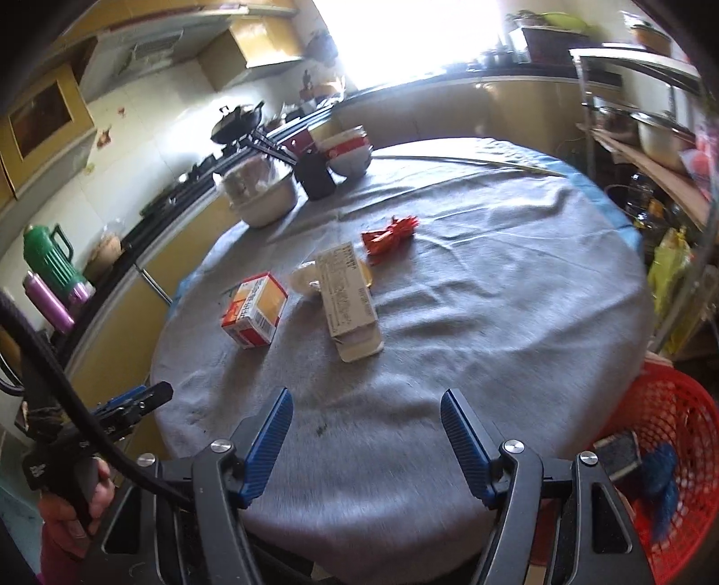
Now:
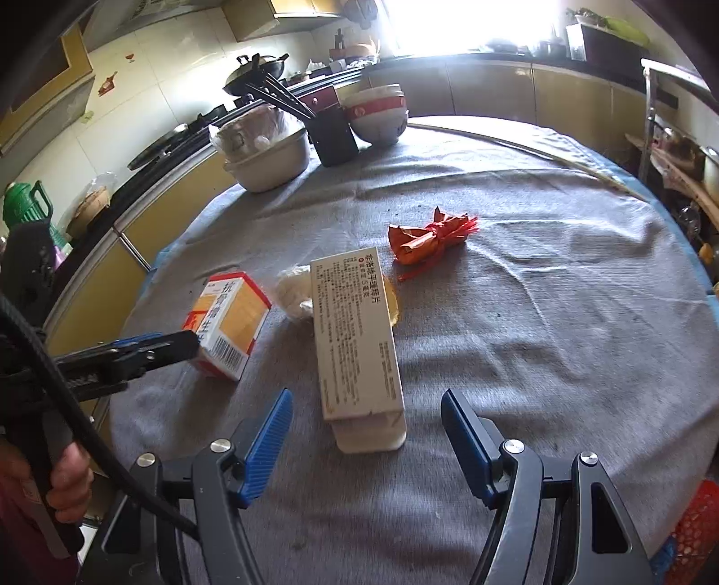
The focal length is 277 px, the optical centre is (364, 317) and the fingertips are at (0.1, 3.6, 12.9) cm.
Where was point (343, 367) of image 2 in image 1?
[340, 305]
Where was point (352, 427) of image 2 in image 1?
[349, 345]
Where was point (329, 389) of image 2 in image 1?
[332, 319]
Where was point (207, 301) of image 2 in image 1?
[244, 293]
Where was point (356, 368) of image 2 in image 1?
[347, 304]
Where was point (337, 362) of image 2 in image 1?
[336, 303]
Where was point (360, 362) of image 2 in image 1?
[349, 301]
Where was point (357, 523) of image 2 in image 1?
[359, 400]
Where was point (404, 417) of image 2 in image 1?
[380, 333]
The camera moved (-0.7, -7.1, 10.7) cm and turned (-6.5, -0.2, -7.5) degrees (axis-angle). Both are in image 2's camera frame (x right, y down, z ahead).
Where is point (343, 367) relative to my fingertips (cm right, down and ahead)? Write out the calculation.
Match in image 1: (340, 305)
Lens distortion: small
Without the rotation = (340, 305) rotated by (6.5, 0.2, 7.5) degrees = (345, 270)
Disparity in y = 270 - 367 = -97 px
Pixels from centre = 270 - 317 = -47 px
Depth = (focal length · move down - pixels from centre · move ahead) / disparity = (277 · (-7.1) - (-47) · 10.7) / (-97) = (-1966.7 - (-502.9)) / (-97) = -1463.8 / (-97) = 15.1 cm
Right of the camera = (x - centre x) · depth / focal length = (343 - 364) · 15.1 / 277 = -1.1 cm
Down from the camera = (y - centre y) · depth / focal length = (367 - 317) · 15.1 / 277 = 2.7 cm
From the fingertips = (right, down, depth) - fingertips = (-1.1, 2.7, 15.1) - (0.1, 3.6, 12.9) = (-1.2, -0.9, 2.2) cm
Would the fingertips close on that exact spot? no
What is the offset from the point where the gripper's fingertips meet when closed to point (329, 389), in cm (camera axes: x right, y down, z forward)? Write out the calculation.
Match in image 1: (332, 319)
Lens distortion: small
Without the rotation = (332, 319) rotated by (6.5, 0.2, 7.5) degrees = (335, 283)
Disparity in y = 283 - 389 = -106 px
Pixels from centre = 283 - 317 = -34 px
Depth = (focal length · move down - pixels from centre · move ahead) / disparity = (277 · (-7.1) - (-34) · 10.7) / (-106) = (-1966.7 - (-363.8)) / (-106) = -1602.9 / (-106) = 15.1 cm
Right of the camera ≈ -2.0 cm
Down from the camera ≈ 4.1 cm
From the fingertips = (right, down, depth) - fingertips = (-2.0, 4.1, 15.1) - (0.1, 3.6, 12.9) = (-2.1, 0.5, 2.2) cm
Would the fingertips close on that exact spot? no
